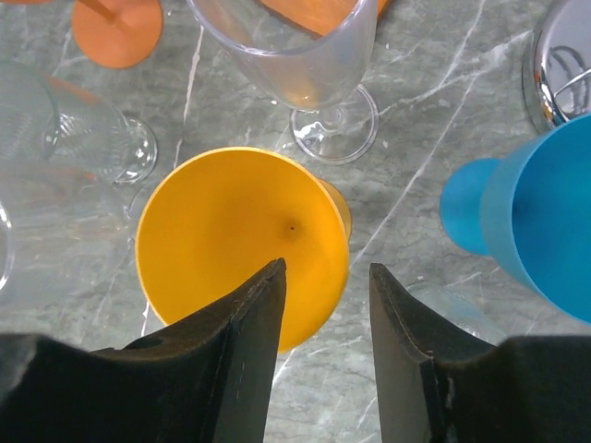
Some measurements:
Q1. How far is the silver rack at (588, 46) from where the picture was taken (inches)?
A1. 10.3 in

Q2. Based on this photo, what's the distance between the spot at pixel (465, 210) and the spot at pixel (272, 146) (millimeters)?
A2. 159 mm

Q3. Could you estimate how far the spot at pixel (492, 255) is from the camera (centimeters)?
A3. 18.3 cm

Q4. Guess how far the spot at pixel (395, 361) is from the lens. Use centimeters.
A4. 7.4 cm

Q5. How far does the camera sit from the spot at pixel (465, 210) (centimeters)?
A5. 29.5 cm

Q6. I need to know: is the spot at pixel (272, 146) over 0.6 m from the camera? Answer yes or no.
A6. no

